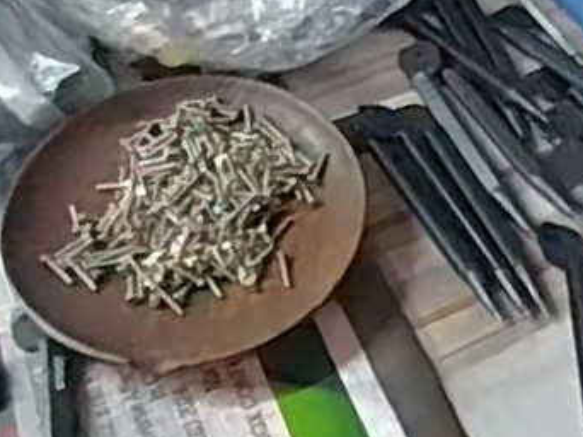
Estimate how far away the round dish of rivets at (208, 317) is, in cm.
33.9
